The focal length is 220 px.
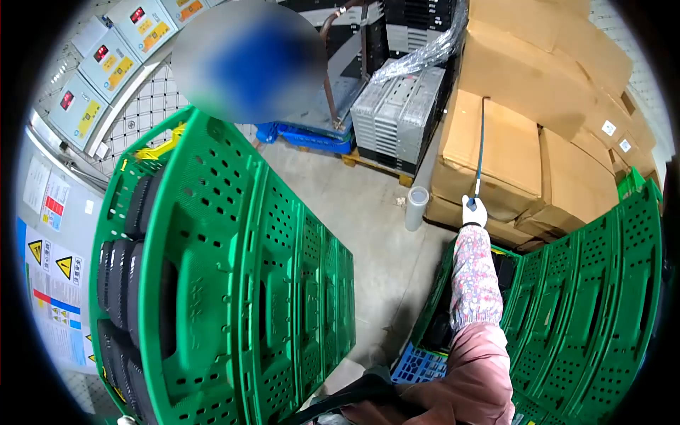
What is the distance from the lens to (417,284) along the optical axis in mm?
1335

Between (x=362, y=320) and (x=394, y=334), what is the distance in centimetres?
23.0

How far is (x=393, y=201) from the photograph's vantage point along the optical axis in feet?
5.12

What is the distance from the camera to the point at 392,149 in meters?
1.25

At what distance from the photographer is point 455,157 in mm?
704

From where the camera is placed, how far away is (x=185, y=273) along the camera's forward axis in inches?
8.21

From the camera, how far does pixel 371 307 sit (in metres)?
1.29

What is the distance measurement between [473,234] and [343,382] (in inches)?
47.17

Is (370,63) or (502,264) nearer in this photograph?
(502,264)

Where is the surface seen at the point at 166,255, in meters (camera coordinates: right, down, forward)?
(-0.218, 0.055, 0.190)

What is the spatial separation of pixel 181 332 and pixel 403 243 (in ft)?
4.62

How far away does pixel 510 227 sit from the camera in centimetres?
90.5

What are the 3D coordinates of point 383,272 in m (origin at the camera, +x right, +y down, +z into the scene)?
(0.228, 0.411, 1.385)

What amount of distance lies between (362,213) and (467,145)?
3.234 ft

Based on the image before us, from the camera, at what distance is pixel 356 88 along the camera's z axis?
1.25 m

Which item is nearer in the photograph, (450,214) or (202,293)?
(202,293)

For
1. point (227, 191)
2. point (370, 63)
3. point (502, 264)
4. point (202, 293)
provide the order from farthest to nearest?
point (370, 63)
point (502, 264)
point (227, 191)
point (202, 293)

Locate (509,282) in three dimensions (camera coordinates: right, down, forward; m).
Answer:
(0.875, 0.390, 0.894)

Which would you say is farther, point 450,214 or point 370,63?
point 370,63

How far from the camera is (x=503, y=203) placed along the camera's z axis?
781mm

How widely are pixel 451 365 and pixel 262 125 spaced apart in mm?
2274

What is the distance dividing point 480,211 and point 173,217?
0.68 m

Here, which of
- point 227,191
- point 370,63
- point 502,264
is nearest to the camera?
point 227,191
